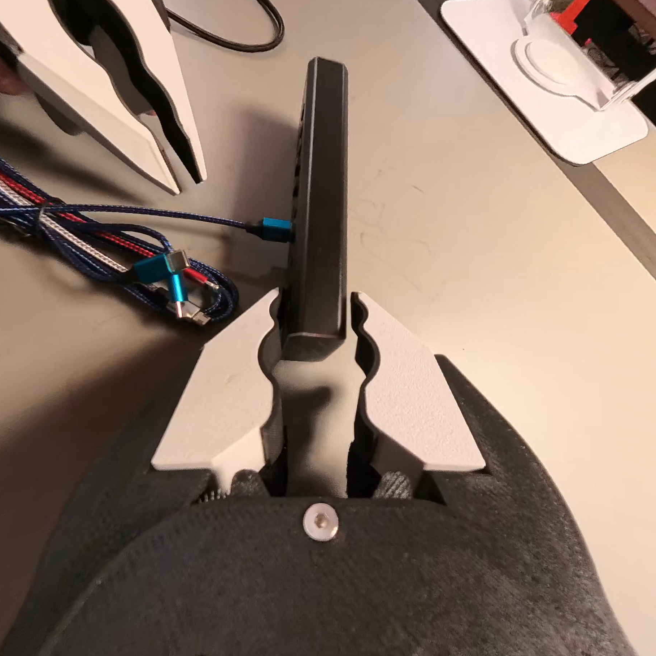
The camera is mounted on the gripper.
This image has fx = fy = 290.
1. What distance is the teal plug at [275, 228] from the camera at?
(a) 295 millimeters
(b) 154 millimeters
b
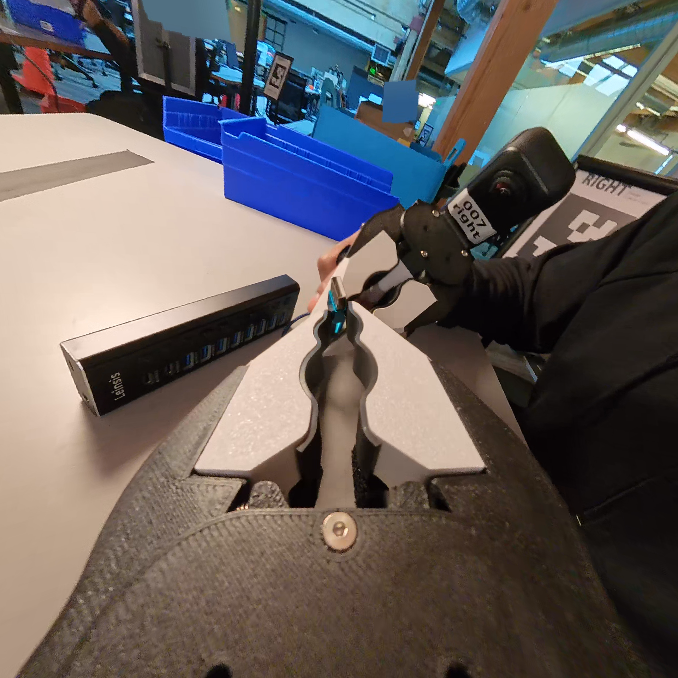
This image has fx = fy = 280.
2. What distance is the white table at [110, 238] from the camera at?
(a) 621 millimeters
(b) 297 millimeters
b
